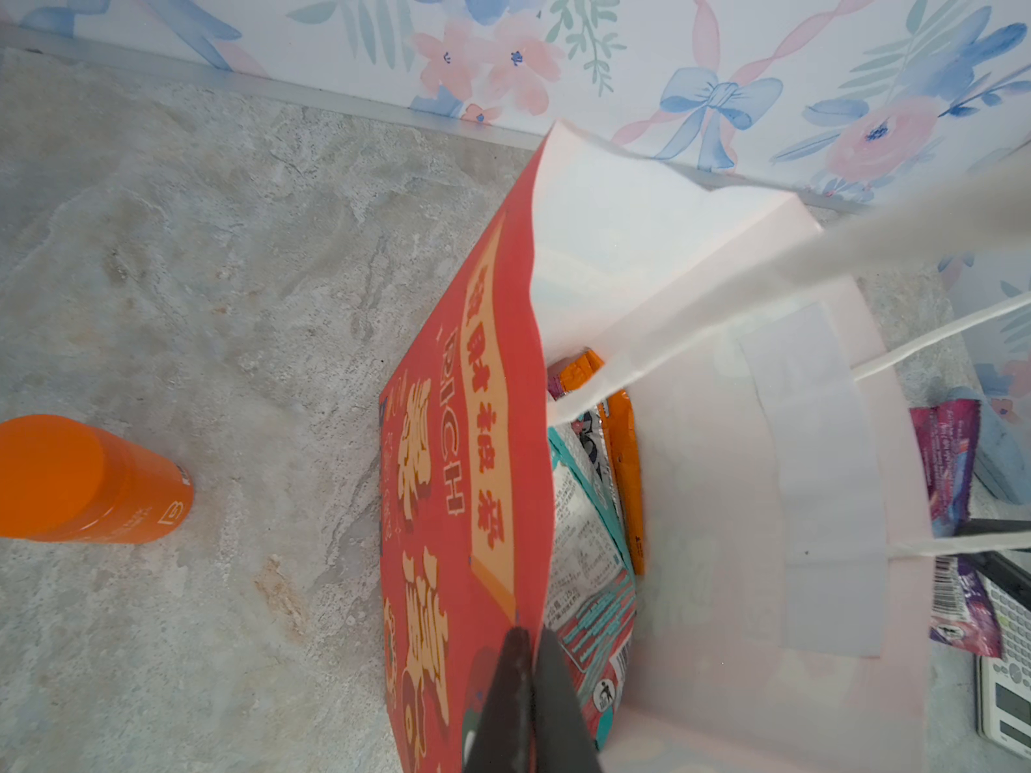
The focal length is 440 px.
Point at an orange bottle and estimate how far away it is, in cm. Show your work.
Pixel: (64, 480)
Edge pixels: (70, 541), (73, 420)
Span in the image = √((73 − 70)² + (541 − 420)²) = 121 px
Real span ≈ 5.4 cm
Distance = focal length × real span ÷ span in the image = 440 × 5.4 ÷ 121 = 19.6 cm
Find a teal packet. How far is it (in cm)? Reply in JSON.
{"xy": [588, 541], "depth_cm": 19.8}
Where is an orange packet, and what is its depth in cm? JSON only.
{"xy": [622, 459], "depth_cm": 26.9}
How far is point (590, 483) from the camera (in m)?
0.217
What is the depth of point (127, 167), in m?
0.339
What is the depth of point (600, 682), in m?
0.185
